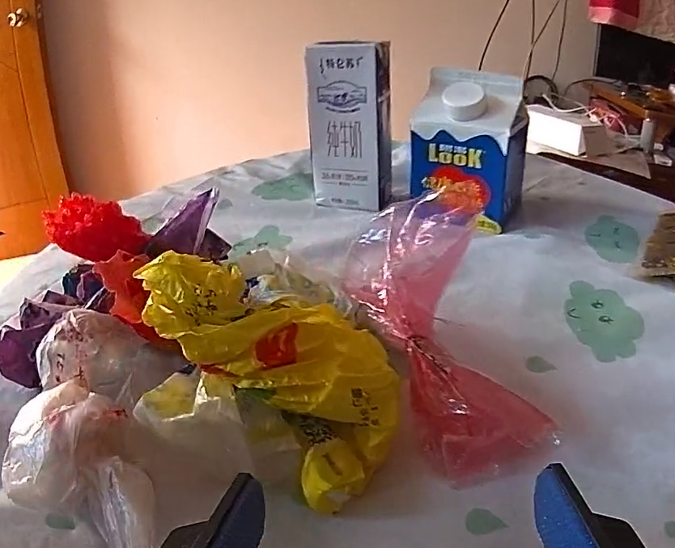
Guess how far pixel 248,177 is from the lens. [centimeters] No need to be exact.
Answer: The camera is 45cm from pixel 248,177.
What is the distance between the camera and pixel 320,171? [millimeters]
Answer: That's 389mm.
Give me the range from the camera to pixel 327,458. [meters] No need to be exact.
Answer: That's 0.16m.
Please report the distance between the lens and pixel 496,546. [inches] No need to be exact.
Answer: Approximately 6in.
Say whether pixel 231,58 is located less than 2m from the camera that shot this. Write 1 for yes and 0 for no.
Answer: 1
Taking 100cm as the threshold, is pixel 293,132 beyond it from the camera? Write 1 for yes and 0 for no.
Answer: 1
